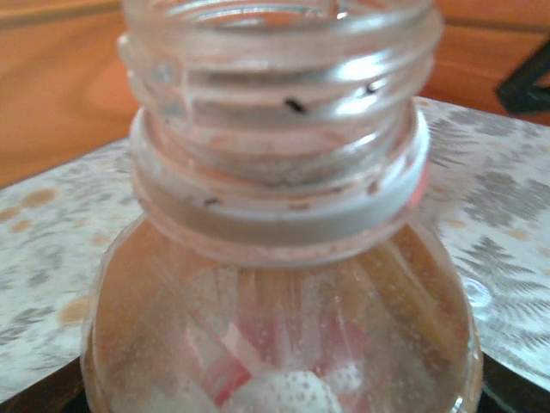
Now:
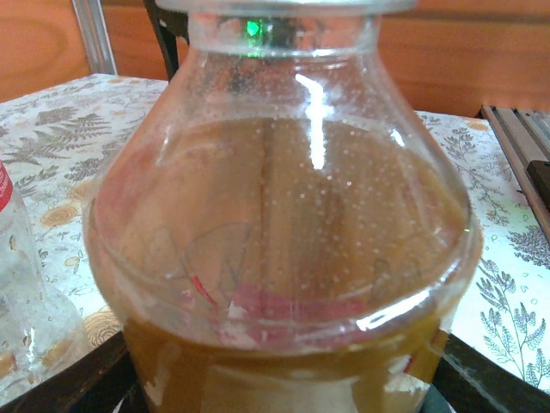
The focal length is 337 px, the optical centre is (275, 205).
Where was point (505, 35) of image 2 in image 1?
out of view
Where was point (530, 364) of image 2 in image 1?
out of view
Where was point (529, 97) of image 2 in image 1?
out of view
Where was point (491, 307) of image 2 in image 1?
out of view
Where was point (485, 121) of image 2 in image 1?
out of view
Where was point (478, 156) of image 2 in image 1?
out of view
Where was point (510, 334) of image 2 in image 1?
out of view
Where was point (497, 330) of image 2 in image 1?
out of view
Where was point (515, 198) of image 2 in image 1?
out of view
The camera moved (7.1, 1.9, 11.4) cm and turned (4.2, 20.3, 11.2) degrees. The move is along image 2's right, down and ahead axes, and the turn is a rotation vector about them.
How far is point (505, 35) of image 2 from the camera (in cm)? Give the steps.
Same point in image 1: out of view, so can't triangulate
Estimated depth ≈ 47.0 cm
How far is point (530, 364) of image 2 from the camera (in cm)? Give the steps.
Same point in image 1: out of view, so can't triangulate
Estimated depth ≈ 17.7 cm
